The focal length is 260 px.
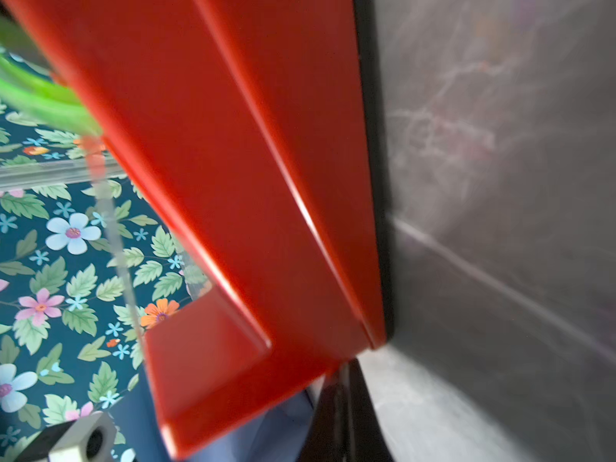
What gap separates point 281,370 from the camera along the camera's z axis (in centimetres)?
7.0

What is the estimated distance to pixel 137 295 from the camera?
2.358 feet

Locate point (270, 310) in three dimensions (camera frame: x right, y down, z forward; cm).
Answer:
(-0.9, 1.8, 6.5)

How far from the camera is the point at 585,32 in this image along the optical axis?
34 mm

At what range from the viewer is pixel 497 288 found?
56mm

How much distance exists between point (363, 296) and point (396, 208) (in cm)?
2.7

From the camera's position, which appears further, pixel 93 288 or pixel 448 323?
pixel 93 288

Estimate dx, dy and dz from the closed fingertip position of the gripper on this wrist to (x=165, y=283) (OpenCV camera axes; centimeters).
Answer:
(-38.3, 8.0, 65.2)

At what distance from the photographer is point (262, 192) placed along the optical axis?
0.188 ft

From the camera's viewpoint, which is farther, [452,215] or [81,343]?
[81,343]

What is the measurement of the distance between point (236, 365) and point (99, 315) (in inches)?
31.03

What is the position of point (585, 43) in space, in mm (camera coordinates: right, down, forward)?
(44, -28, 34)

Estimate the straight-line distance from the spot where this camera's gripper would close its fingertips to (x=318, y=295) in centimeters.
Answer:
4.2

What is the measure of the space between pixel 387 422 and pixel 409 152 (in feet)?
0.355

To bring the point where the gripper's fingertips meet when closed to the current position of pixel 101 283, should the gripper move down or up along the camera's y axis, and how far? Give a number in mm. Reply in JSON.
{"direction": "down", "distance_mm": 67}

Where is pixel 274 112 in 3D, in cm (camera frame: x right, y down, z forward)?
(-0.7, -2.3, 5.5)

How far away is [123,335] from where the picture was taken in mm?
698

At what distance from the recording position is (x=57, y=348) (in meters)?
0.647

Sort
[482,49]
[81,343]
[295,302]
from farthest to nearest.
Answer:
1. [81,343]
2. [295,302]
3. [482,49]

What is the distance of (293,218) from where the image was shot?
61mm

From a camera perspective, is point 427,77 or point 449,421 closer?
point 427,77

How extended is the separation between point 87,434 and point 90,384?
55.8cm

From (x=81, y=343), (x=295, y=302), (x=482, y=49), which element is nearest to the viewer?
(x=482, y=49)

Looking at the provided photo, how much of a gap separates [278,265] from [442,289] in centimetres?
4.5

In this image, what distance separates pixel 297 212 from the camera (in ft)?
0.201

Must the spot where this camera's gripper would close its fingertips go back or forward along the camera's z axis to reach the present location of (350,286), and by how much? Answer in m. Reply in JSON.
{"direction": "back", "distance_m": 0.022}

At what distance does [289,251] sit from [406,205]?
0.116 ft
